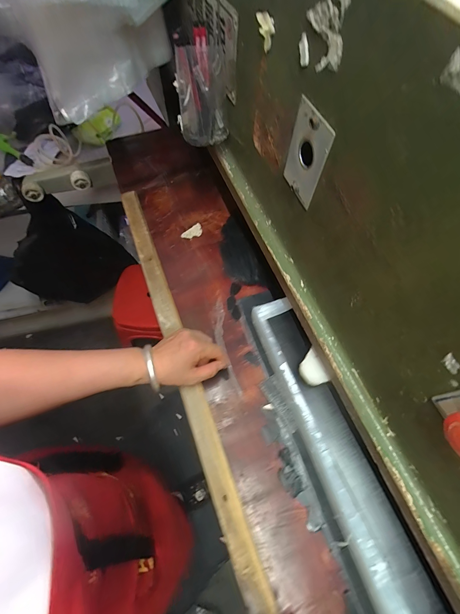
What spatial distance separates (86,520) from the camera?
356mm

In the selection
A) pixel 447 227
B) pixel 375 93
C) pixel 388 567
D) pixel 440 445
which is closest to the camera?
pixel 447 227

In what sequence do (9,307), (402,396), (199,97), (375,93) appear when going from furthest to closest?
(9,307)
(199,97)
(402,396)
(375,93)

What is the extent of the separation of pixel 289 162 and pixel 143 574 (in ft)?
2.094

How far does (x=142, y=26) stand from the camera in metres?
0.426

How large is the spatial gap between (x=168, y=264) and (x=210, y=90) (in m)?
0.281

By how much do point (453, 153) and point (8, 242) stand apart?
1.413 metres

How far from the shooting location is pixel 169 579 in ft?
1.699

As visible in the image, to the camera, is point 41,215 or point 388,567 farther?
point 41,215

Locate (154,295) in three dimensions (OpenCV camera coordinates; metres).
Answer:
(-0.129, -0.020, 0.488)

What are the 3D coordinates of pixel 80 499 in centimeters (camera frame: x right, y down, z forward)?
(-19.5, 25.0, 37.2)

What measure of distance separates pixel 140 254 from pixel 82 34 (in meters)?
0.299

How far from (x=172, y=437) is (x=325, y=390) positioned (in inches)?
37.29

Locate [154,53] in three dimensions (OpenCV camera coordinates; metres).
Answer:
(-0.130, -0.434, 0.491)

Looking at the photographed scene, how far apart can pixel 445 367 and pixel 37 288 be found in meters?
1.099

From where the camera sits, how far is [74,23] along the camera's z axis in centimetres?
34.4

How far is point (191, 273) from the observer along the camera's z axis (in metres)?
0.533

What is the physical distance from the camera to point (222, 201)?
618mm

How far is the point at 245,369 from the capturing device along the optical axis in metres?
0.457

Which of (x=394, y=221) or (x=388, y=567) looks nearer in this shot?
(x=394, y=221)

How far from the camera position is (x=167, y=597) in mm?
503

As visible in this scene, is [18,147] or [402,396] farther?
[18,147]

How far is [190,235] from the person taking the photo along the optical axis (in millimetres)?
574
